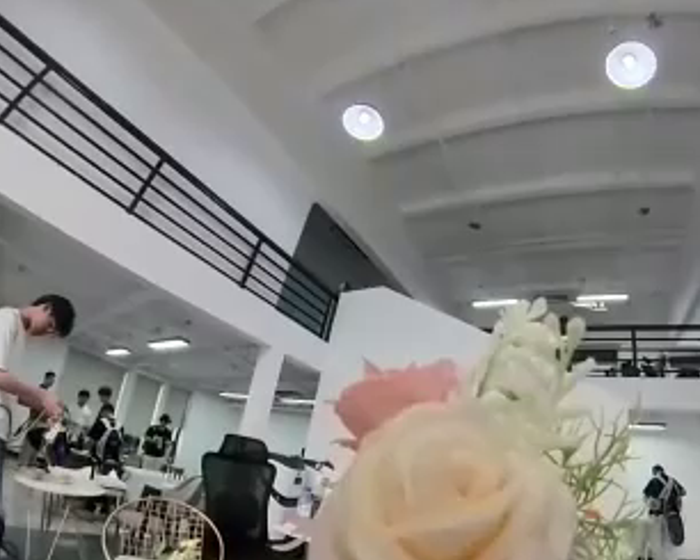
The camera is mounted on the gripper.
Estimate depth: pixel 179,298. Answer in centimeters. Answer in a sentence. The range from the camera to pixel 179,298 is 379.1 cm.
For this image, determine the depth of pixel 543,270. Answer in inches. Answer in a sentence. Pixel 543,270 sits 286.3 in from the camera.
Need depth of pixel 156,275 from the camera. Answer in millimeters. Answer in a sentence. From the viewpoint of this photo, pixel 156,275 is 3614 mm away.
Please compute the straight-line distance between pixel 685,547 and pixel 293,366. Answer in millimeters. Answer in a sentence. As the crow flies, pixel 685,547 to pixel 293,366 is 6805 mm.
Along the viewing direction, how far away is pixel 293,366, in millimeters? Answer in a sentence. In this image, the depth of pixel 293,366 is roughly 5263 mm.
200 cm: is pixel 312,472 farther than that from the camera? yep
